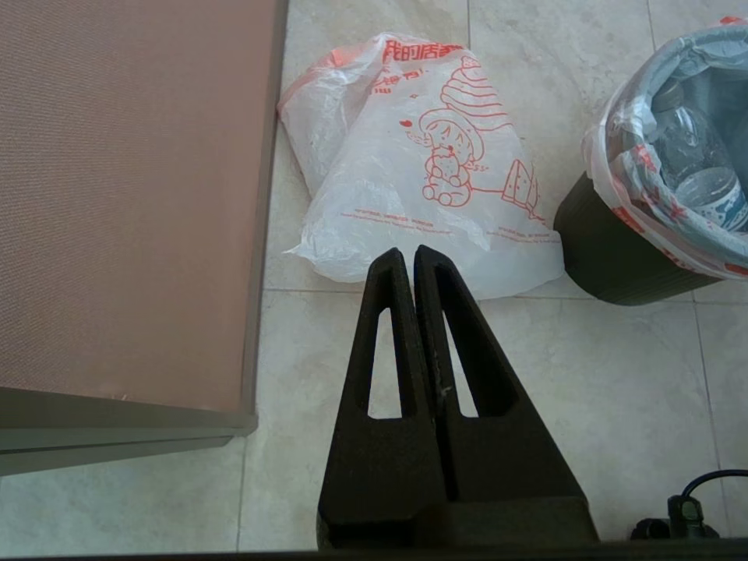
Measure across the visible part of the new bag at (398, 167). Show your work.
Physical size ≈ 31.2 cm
Endpoints: (301, 171), (531, 162)
Size in pixels = √((531 - 301)² + (171 - 162)²) = 230 px
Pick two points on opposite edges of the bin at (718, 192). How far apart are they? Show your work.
Physical size ≈ 24.2 cm
Endpoints: (686, 36), (736, 279)
Size in pixels = √((736 - 686)² + (279 - 36)²) = 248 px
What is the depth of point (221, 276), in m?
0.506
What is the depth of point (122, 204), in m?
0.304
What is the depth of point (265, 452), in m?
0.642
